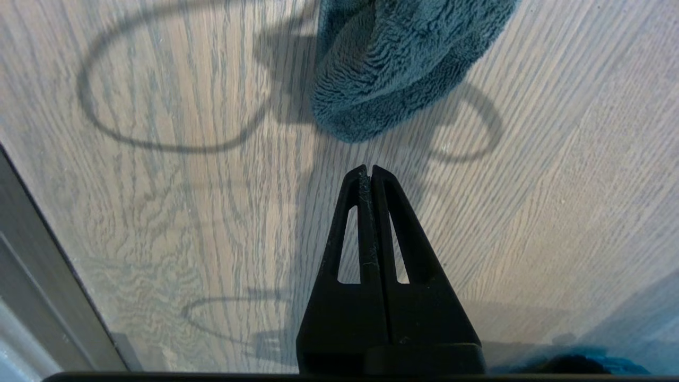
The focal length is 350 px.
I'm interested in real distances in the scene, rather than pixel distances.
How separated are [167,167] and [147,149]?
1.7 cm

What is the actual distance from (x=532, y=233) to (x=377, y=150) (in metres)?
0.16

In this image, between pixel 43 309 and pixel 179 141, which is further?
pixel 43 309

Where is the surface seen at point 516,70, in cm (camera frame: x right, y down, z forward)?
(10.2, -7.2, 19.6)

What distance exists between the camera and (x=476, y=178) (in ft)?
0.82

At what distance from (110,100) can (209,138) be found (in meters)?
0.06

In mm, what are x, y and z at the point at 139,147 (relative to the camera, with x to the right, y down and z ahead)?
(-134, -33, 232)

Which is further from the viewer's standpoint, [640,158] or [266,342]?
[266,342]

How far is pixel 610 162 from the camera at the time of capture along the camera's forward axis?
9.41 inches

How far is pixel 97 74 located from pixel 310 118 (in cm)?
12.4

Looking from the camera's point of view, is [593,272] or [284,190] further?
[593,272]

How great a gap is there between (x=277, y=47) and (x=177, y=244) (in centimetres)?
19.6

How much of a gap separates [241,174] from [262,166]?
1.8cm

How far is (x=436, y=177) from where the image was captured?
0.25m

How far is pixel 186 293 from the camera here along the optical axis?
35.0cm

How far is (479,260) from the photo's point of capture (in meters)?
0.31

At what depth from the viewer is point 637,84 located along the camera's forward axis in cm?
20.1

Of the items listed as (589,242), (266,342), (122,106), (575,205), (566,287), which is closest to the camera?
(122,106)

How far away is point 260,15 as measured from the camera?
0.18 m

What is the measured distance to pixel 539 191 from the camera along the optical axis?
10.15 inches

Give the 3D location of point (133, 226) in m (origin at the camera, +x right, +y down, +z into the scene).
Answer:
(-0.168, 0.024, 0.284)

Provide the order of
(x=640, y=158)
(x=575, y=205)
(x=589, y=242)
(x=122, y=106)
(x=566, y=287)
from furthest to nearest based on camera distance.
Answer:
(x=566, y=287), (x=589, y=242), (x=575, y=205), (x=640, y=158), (x=122, y=106)

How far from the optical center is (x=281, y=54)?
19.1 centimetres
